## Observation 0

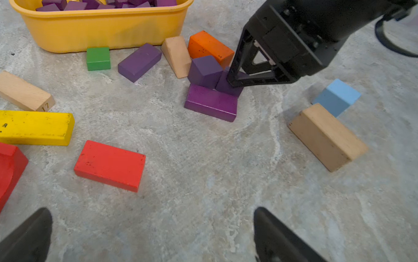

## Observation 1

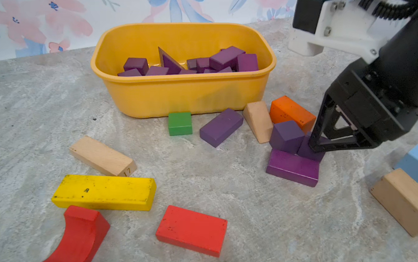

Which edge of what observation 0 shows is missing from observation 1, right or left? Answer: right
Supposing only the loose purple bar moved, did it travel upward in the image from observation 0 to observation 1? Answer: no
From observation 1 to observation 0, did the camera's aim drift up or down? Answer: down
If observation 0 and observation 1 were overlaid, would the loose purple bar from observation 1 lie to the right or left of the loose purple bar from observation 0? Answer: right
